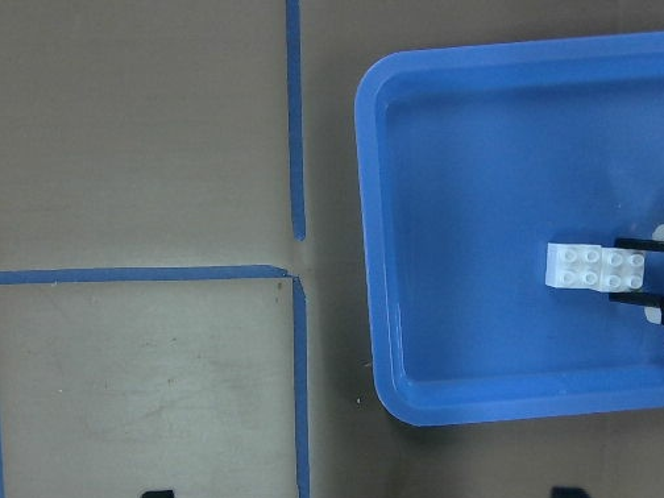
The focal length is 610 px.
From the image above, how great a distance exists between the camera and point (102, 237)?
463 millimetres

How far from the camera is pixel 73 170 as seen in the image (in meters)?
0.46

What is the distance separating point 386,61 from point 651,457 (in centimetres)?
36.8

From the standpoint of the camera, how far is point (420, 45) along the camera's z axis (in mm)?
458

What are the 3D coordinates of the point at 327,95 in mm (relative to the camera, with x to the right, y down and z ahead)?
(-4, -114, 459)

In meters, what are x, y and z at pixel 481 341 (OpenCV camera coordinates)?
(0.115, 0.072, 0.470)

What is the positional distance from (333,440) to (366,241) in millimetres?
163

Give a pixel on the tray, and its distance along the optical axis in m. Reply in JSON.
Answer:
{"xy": [474, 156], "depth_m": 0.461}

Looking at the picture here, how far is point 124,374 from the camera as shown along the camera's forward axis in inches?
18.49

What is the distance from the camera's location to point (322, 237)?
46.5 cm

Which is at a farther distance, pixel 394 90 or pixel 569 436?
pixel 569 436

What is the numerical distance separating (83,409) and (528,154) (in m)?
0.39

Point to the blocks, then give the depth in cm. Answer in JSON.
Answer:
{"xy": [596, 265], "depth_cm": 44.7}

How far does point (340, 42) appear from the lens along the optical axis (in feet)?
1.50

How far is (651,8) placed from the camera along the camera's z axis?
45.8 centimetres

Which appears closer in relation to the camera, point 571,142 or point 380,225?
point 380,225

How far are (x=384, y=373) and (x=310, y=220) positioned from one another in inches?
4.98

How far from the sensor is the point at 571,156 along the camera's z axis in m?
0.46
